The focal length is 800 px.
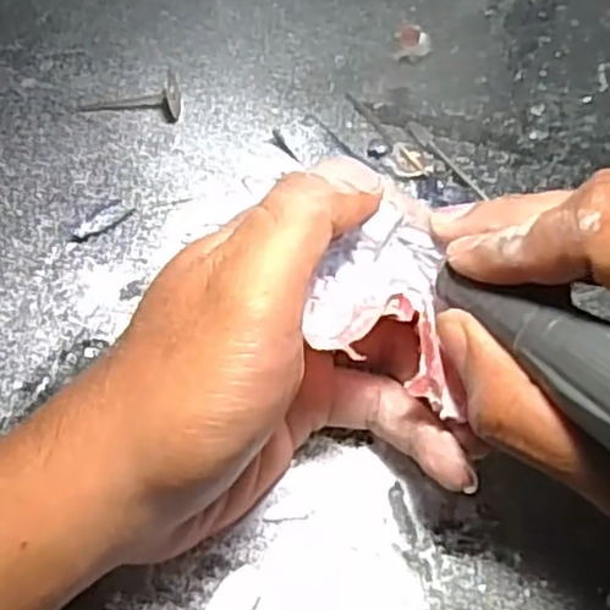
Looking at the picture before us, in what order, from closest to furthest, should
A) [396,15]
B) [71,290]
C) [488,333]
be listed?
1. [488,333]
2. [71,290]
3. [396,15]

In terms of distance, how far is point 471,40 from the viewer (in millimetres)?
388

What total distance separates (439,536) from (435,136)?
0.171m

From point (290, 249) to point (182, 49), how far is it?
0.684 feet

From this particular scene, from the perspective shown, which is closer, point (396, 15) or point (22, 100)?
point (22, 100)

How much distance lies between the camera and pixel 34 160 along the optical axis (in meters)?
0.327

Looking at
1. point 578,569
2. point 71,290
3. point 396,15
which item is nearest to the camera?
point 578,569

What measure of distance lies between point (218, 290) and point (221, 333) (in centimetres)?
1.1

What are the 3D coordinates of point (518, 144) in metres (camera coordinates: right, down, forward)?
(0.091, -0.070, 0.349)

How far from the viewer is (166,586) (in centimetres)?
23.9

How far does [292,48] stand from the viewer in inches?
14.86

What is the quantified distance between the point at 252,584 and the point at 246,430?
6.6 centimetres

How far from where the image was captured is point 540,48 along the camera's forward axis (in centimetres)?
38.8

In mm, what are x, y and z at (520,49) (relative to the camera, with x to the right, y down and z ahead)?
(103, -123, 386)

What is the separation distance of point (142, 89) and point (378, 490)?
8.11 inches

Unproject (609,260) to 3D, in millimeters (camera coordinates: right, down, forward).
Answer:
(67, -10, 184)

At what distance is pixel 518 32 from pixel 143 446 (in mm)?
298

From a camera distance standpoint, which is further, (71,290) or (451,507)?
(71,290)

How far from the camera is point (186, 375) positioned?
194 millimetres

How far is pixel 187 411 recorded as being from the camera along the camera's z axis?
0.631 ft

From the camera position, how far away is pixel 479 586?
24.7 centimetres

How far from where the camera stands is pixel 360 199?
8.79 inches
